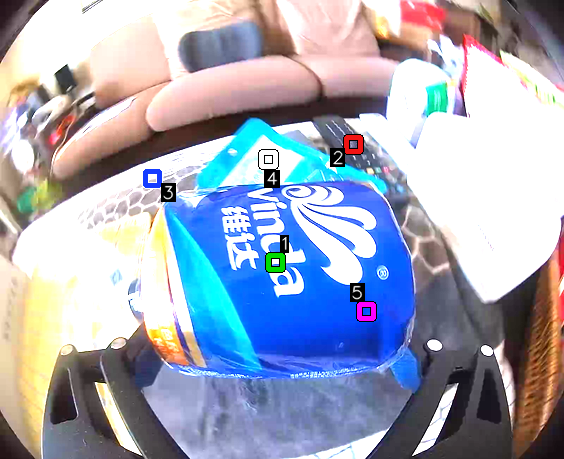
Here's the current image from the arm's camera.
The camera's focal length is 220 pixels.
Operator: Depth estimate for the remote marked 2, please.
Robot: 244 mm
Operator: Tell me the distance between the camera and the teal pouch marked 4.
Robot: 215 mm
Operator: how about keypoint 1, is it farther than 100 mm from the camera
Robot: no
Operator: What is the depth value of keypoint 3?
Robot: 268 mm
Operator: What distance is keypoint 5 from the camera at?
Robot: 61 mm
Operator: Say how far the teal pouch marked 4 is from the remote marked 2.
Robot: 114 mm
